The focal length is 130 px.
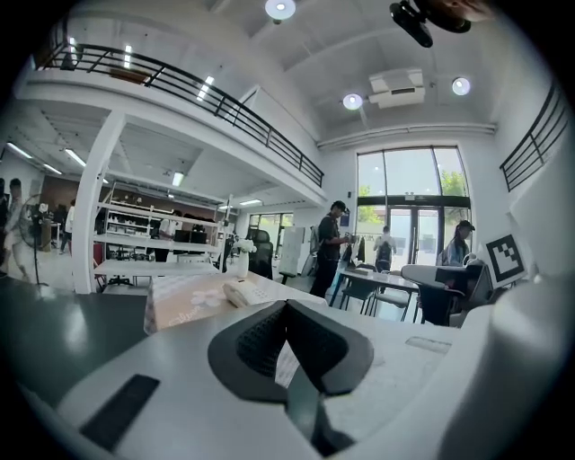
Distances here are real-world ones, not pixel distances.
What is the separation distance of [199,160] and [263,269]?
8.531 ft

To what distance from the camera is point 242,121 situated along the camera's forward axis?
7.340 feet

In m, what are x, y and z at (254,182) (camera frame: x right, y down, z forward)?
(-0.928, -1.396, 3.781)

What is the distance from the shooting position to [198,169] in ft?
9.722

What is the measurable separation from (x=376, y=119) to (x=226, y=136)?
15.475 ft

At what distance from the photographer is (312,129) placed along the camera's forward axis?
4017 mm

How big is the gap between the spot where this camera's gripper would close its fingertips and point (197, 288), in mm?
713

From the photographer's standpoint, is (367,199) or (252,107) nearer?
(252,107)

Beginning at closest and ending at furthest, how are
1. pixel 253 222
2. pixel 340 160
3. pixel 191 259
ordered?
pixel 191 259
pixel 340 160
pixel 253 222

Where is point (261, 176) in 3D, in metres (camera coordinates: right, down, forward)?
(-0.531, -1.167, 2.784)

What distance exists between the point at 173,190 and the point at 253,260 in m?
1.575

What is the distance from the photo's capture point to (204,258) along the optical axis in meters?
2.506

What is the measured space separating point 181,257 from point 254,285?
8.076 feet

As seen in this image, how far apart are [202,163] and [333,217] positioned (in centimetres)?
312.0

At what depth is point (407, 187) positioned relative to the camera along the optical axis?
3099 millimetres

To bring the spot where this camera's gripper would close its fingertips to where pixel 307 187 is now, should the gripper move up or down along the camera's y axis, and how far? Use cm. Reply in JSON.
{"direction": "up", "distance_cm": 127.5}

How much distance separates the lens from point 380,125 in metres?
3.181

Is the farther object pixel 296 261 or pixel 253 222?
pixel 253 222

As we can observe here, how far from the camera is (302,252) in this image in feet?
14.149

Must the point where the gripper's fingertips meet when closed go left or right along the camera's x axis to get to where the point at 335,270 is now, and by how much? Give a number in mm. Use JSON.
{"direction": "right", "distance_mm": 708}

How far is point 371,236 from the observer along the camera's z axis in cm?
363.6

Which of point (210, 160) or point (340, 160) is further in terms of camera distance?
point (340, 160)

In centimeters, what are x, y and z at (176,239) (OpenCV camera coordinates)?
(-197.4, 15.9, 204.8)

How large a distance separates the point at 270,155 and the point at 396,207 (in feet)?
12.157

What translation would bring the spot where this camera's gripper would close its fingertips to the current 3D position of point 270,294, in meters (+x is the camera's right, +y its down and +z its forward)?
(-0.092, 0.287, 0.573)

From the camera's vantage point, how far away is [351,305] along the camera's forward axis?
213.3 centimetres

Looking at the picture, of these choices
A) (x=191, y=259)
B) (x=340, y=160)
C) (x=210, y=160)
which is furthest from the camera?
(x=340, y=160)
